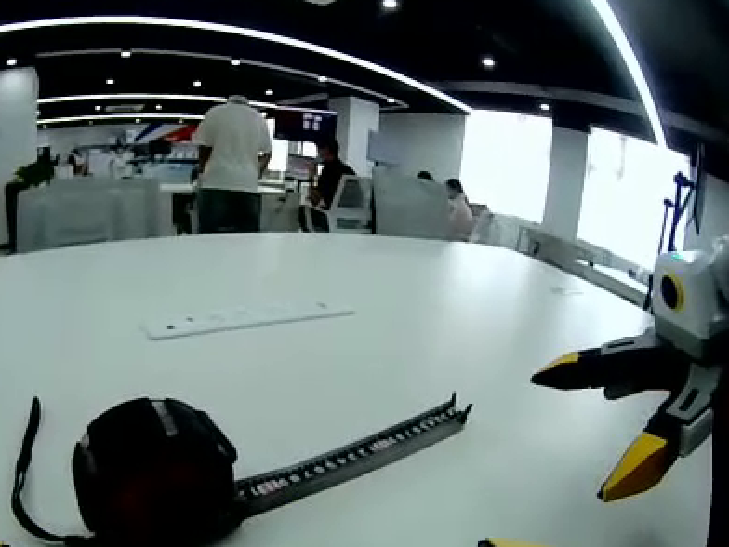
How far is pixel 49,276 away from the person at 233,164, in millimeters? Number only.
2368
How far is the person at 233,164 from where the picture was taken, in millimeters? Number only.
2730
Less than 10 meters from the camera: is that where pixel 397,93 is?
yes
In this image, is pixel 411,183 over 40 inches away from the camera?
yes
